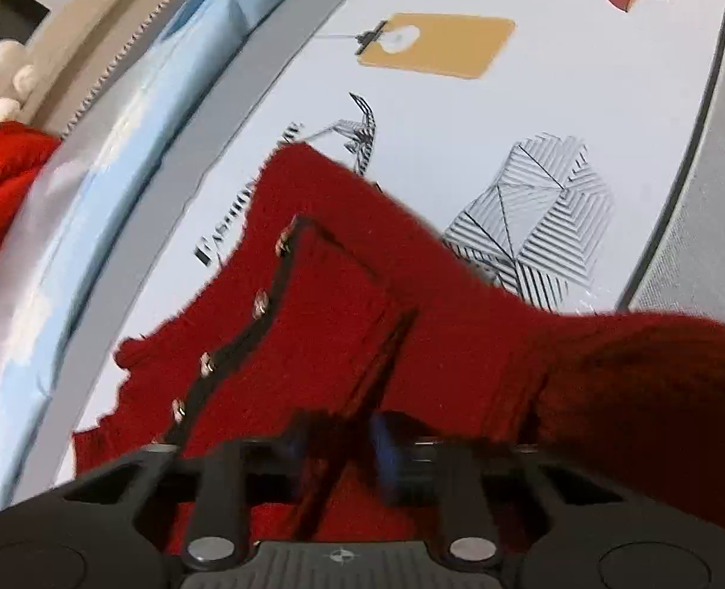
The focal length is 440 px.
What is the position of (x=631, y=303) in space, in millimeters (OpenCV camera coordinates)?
(102, 2, 146)

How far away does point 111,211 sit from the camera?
1.371 feet

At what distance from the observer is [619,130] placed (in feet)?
0.558

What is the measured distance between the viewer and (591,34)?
0.194 metres

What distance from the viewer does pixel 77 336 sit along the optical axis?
0.407 metres

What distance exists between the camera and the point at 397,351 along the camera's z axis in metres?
0.146

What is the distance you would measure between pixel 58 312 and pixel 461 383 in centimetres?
49.0

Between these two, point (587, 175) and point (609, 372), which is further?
point (587, 175)

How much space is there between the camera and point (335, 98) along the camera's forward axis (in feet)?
0.950

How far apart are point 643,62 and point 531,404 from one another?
189mm

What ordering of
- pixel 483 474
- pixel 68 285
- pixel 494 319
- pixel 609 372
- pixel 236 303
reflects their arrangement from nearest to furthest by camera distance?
pixel 483 474 → pixel 609 372 → pixel 494 319 → pixel 236 303 → pixel 68 285

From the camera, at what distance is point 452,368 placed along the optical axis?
0.132m

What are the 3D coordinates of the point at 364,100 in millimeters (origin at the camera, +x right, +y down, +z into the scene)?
(2, -127, 272)

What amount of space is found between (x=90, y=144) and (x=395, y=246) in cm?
54.6

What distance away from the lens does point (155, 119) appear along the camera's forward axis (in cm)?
42.9

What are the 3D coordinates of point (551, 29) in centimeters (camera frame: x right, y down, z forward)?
(11.1, -15.5, 21.0)

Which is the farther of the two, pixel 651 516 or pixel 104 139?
pixel 104 139

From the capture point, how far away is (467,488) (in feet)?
0.242

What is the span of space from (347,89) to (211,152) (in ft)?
0.473

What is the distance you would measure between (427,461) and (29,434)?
549mm

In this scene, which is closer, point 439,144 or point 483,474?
point 483,474

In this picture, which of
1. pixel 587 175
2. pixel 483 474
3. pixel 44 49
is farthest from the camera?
pixel 44 49

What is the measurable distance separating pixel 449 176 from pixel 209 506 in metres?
0.189
